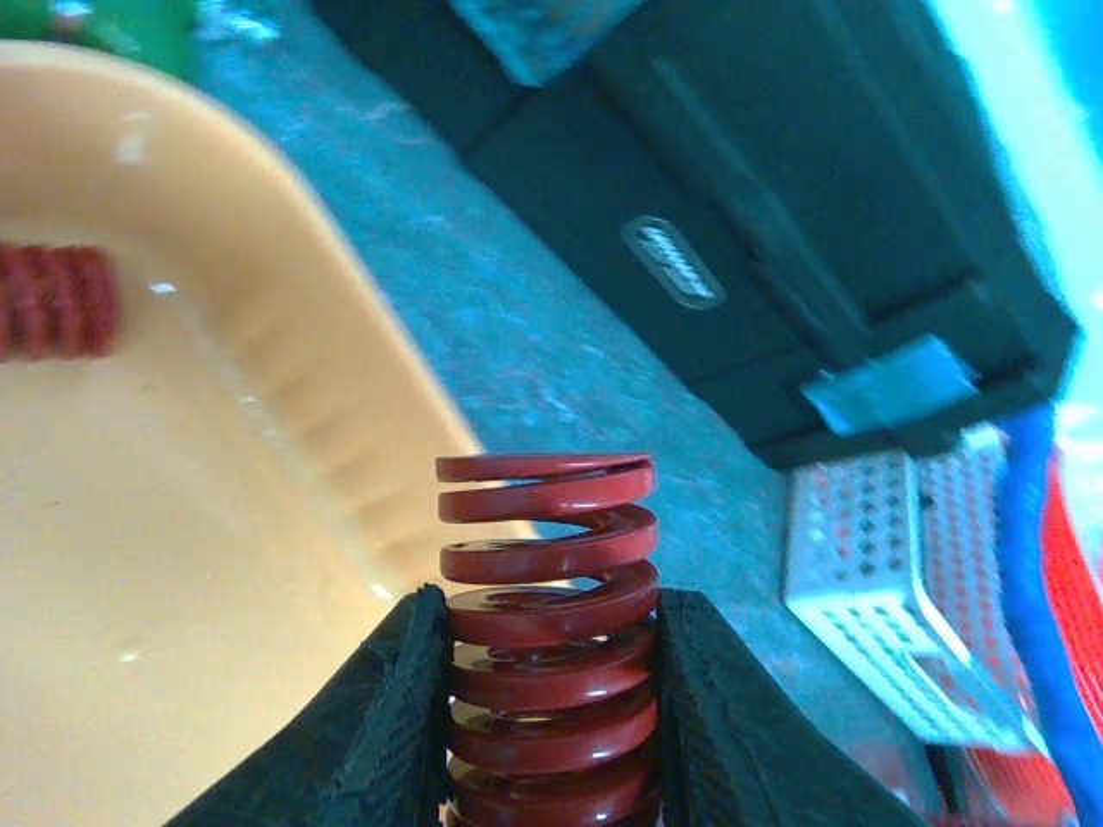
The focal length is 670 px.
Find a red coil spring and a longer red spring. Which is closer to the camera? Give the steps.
Red coil spring: pixel (59, 297), depth ≈ 16.2 cm
Longer red spring: pixel (554, 745), depth ≈ 7.7 cm
Compare the depths: 7.7 < 16.2
Closer to the camera: longer red spring
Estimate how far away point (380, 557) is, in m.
0.231
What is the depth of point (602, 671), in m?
0.080
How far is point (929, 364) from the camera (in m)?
0.340
